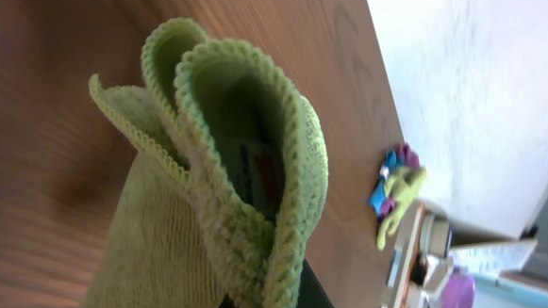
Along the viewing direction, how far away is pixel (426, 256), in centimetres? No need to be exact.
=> Estimated at 137 cm.
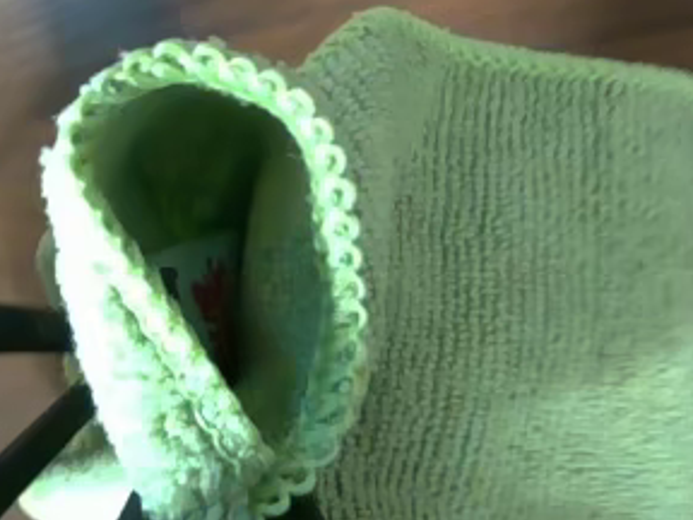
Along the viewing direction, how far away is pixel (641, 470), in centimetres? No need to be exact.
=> Estimated at 12 cm.
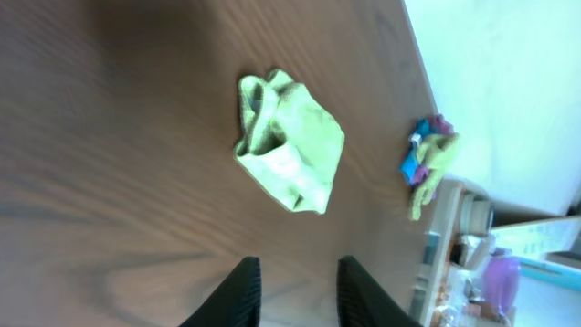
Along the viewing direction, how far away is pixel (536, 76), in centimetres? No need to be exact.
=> Estimated at 65 cm.
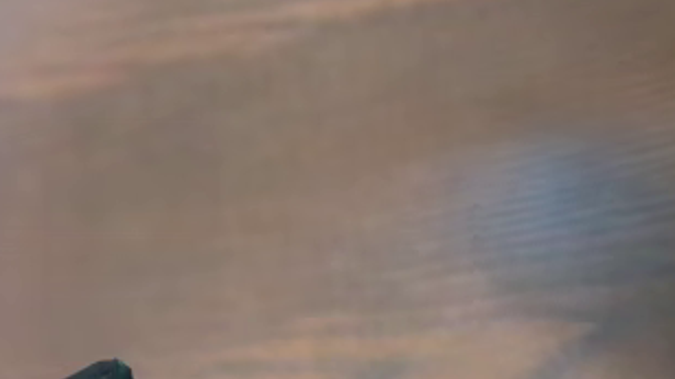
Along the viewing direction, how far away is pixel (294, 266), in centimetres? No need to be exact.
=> Estimated at 32 cm.
